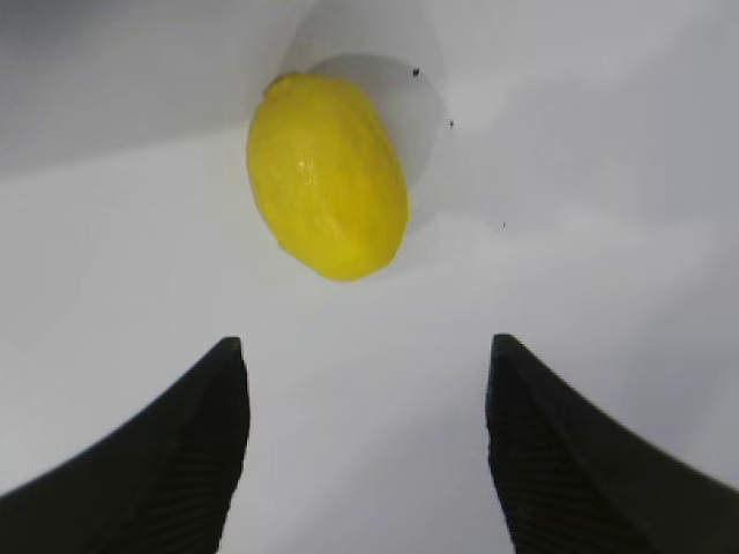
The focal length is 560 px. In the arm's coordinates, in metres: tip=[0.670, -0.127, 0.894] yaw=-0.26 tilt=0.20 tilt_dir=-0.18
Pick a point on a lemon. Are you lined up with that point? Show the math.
Lemon: pixel (327, 179)
Going straight down, the gripper lands at: (321, 255)
Gap right in the image ~ 0.003 m
Gap up in the image ~ 0.025 m
Image right, in the arm's axes = (cos(yaw), sin(yaw)) = (cos(-0.26), sin(-0.26)) = (0.966, -0.257)
Image up, in the arm's axes = (-sin(yaw), cos(yaw)) = (0.257, 0.966)
Move = gap right * image right + gap up * image up = 0.003 * (0.966, -0.257) + 0.025 * (0.257, 0.966) = (0.009, 0.023) m
New position = tip + move = (0.670, -0.127) + (0.009, 0.023) = (0.679, -0.104) m
Length of the move = sqrt(0.009**2 + 0.023**2) = 0.025 m
Lined up (within 0.02 m)? 0.025 >= 0.02, so no
